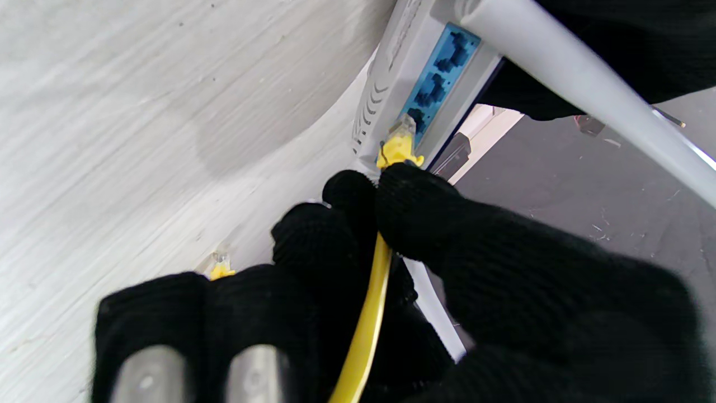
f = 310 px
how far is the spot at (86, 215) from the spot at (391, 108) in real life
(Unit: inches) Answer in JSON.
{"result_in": 5.5}
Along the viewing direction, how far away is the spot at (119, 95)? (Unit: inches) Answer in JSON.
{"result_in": 4.3}
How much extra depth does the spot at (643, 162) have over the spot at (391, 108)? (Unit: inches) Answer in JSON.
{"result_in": 15.5}
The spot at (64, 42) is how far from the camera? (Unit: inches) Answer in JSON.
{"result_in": 3.5}
